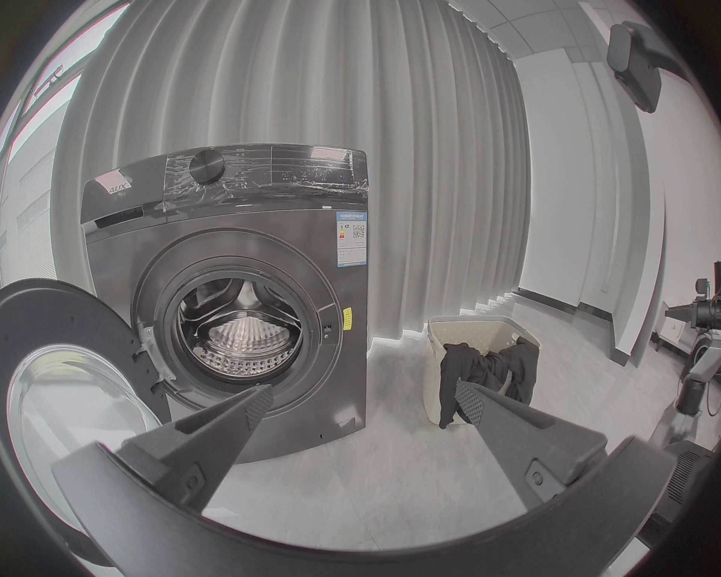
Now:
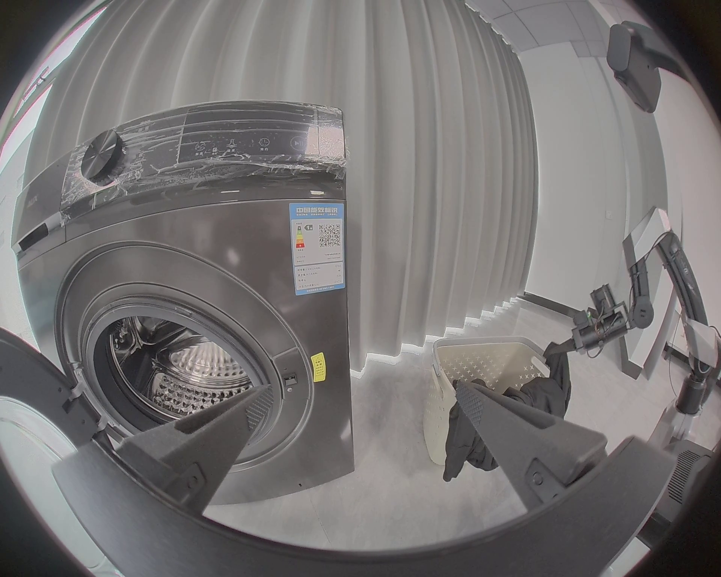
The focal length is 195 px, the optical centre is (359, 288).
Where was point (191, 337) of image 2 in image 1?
[232, 313]
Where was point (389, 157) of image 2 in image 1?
[392, 169]
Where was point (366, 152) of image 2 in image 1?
[373, 166]
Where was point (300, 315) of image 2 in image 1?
[339, 280]
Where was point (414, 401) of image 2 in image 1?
[414, 375]
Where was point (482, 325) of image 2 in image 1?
[477, 316]
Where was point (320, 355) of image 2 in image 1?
[349, 309]
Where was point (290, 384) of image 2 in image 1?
[327, 331]
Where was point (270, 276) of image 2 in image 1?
[324, 254]
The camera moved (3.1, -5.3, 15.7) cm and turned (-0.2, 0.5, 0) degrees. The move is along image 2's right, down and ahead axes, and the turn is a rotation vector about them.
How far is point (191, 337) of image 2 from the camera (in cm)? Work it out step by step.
In image 1: (232, 313)
Lens distortion: too large to triangulate
Depth by eye ≈ 42.7 cm
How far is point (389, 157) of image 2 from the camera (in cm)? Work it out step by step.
In image 1: (392, 169)
Lens distortion: too large to triangulate
Depth by eye ≈ 70.5 cm
